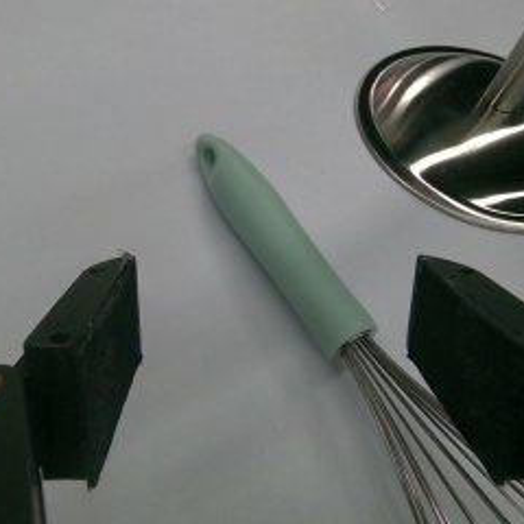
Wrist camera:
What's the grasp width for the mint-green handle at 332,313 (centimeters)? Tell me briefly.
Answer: The width of the mint-green handle at 332,313 is 2.2cm.
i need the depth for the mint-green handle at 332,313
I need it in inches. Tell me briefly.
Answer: Looking through the camera, the mint-green handle at 332,313 is about 6.9in away.
